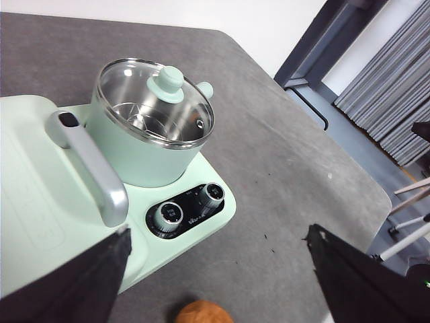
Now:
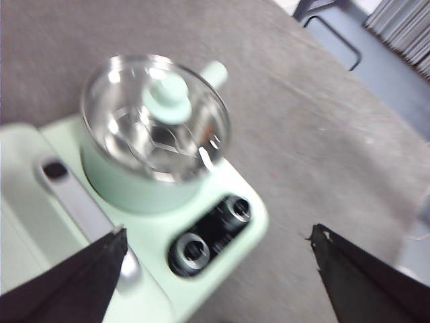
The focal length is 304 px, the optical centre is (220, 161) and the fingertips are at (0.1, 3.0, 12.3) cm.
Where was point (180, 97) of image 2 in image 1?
[178, 85]
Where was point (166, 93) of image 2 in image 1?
[167, 79]
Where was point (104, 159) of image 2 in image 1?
[111, 120]
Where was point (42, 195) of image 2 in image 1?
[51, 146]
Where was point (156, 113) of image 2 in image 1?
[157, 94]
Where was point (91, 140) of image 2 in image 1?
[102, 106]
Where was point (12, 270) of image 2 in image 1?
[17, 193]
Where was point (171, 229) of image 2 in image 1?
[153, 199]
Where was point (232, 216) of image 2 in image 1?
[207, 197]
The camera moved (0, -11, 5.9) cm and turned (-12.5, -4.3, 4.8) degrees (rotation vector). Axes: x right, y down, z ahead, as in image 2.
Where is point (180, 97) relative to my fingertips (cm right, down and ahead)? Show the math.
Match in image 1: (178, 85)
Lens distortion: small
Without the rotation = (178, 85) rotated by (12.5, 4.3, -4.8) degrees = (189, 14)
Disparity in y = 14 - 97 = -83 px
Pixels from centre = 14 - 161 = -147 px
Depth = (focal length * move down - pixels from centre * move ahead) / disparity = (304 * (-11) - (-147) * 5.9) / (-83) = (-3344 - (-867.3)) / (-83) = -2476.7 / (-83) = 29.8 cm
Right of the camera = (x - centre x) * depth / focal length = (180 - 220) * 29.8 / 304 = -3.9 cm
Down from the camera = (y - centre y) * depth / focal length = (97 - 161) * 29.8 / 304 = -6.3 cm
From the fingertips = (right, down, depth) - fingertips = (-3.9, -6.3, 29.8) - (0.1, 3.0, 12.3) = (-4.0, -9.3, 17.5) cm
Between the fingers? no
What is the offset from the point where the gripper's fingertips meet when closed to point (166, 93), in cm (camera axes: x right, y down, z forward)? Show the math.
Match in image 1: (167, 79)
Lens distortion: small
Without the rotation = (167, 79) rotated by (12.5, 4.3, -4.8) degrees = (177, 8)
Disparity in y = 8 - 93 = -85 px
Pixels from centre = 8 - 161 = -153 px
Depth = (focal length * move down - pixels from centre * move ahead) / disparity = (304 * (-11) - (-153) * 5.9) / (-85) = (-3344 - (-902.7)) / (-85) = -2441.3 / (-85) = 28.7 cm
Right of the camera = (x - centre x) * depth / focal length = (166 - 220) * 28.7 / 304 = -5.1 cm
Down from the camera = (y - centre y) * depth / focal length = (93 - 161) * 28.7 / 304 = -6.4 cm
From the fingertips = (right, down, depth) - fingertips = (-5.1, -6.4, 28.7) - (0.1, 3.0, 12.3) = (-5.2, -9.4, 16.4) cm
Between the fingers? no
